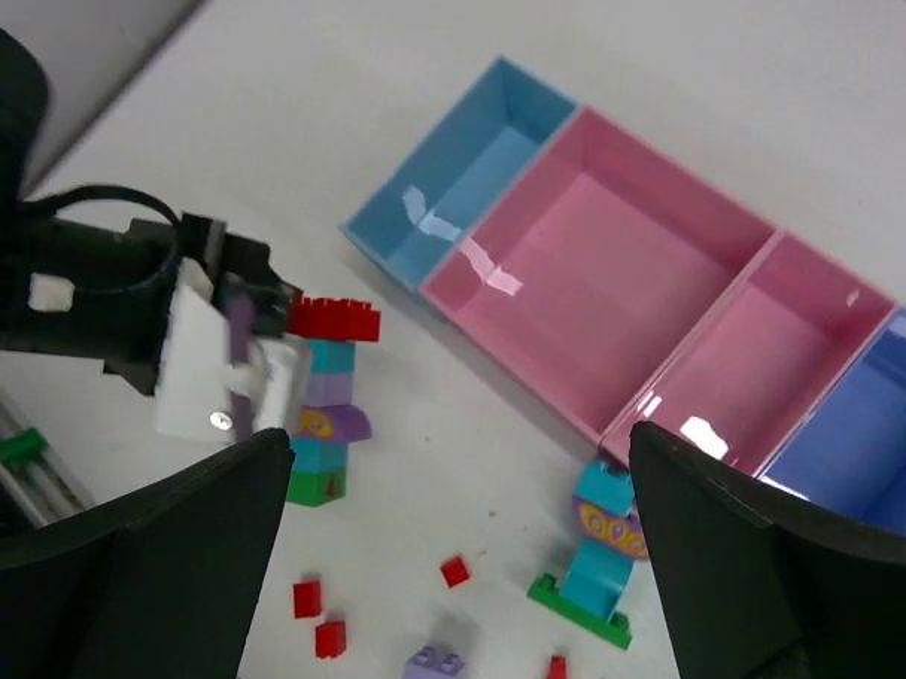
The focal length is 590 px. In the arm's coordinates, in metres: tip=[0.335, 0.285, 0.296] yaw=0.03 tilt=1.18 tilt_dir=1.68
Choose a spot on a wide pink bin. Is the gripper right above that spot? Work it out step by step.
Wide pink bin: pixel (593, 267)
Going straight down, the gripper lands at: (544, 504)
Offset right in the image ≈ 0.044 m
Offset up in the image ≈ 0.167 m
Image right, in the arm's axes = (cos(yaw), sin(yaw)) = (cos(0.03), sin(0.03)) = (1.000, 0.030)
Image up, in the arm's axes = (-sin(yaw), cos(yaw)) = (-0.030, 1.000)
Move = offset right * image right + offset up * image up = 0.044 * (1.000, 0.030) + 0.167 * (-0.030, 1.000) = (0.039, 0.168) m
Target = tip + move = (0.335, 0.285) + (0.039, 0.168) = (0.374, 0.453) m
Length of the move = sqrt(0.039^2 + 0.168^2) = 0.172 m
Lined up (within 0.02 m)? 0.172 >= 0.02, so no
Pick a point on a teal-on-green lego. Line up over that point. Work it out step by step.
Teal-on-green lego: pixel (330, 356)
Going straight down, the gripper lands at: (544, 504)
Offset right in the image ≈ -0.107 m
Offset up in the image ≈ 0.075 m
Image right, in the arm's axes = (cos(yaw), sin(yaw)) = (cos(0.03), sin(0.03)) = (1.000, 0.030)
Image up, in the arm's axes = (-sin(yaw), cos(yaw)) = (-0.030, 1.000)
Move = offset right * image right + offset up * image up = -0.107 * (1.000, 0.030) + 0.075 * (-0.030, 1.000) = (-0.109, 0.072) m
Target = tip + move = (0.335, 0.285) + (-0.109, 0.072) = (0.226, 0.357) m
Length of the move = sqrt((-0.109)^2 + 0.072^2) = 0.131 m
Already lined up (within 0.02 m)? 0.131 >= 0.02, so no
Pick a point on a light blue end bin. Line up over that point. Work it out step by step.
Light blue end bin: pixel (409, 227)
Going straight down, the gripper lands at: (544, 504)
Offset right in the image ≈ -0.095 m
Offset up in the image ≈ 0.211 m
Image right, in the arm's axes = (cos(yaw), sin(yaw)) = (cos(0.03), sin(0.03)) = (1.000, 0.030)
Image up, in the arm's axes = (-sin(yaw), cos(yaw)) = (-0.030, 1.000)
Move = offset right * image right + offset up * image up = -0.095 * (1.000, 0.030) + 0.211 * (-0.030, 1.000) = (-0.101, 0.208) m
Target = tip + move = (0.335, 0.285) + (-0.101, 0.208) = (0.234, 0.493) m
Length of the move = sqrt((-0.101)^2 + 0.208^2) = 0.231 m
Already lined up (within 0.02 m)? 0.231 >= 0.02, so no
